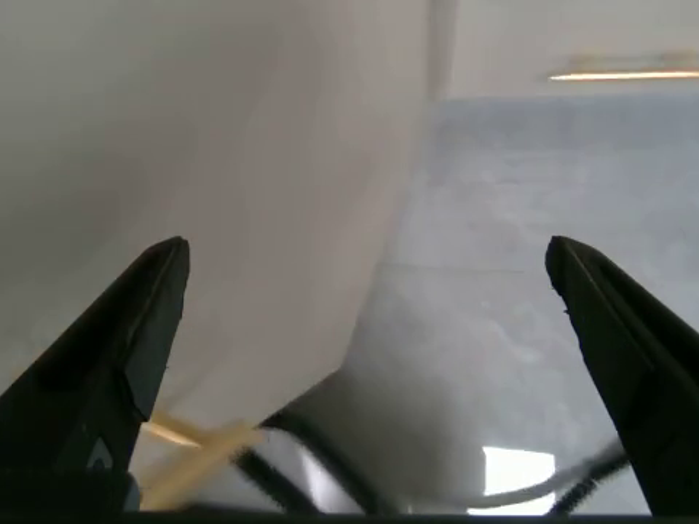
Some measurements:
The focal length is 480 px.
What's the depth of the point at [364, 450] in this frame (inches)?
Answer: 29.5 inches
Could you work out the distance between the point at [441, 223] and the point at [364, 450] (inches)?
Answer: 15.0 inches
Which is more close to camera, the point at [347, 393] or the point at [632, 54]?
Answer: the point at [632, 54]
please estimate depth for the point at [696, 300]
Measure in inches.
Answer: 28.4 inches
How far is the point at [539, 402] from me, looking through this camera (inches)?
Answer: 28.6 inches
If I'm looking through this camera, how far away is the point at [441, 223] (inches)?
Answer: 30.4 inches
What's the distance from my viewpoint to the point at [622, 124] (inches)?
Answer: 28.6 inches
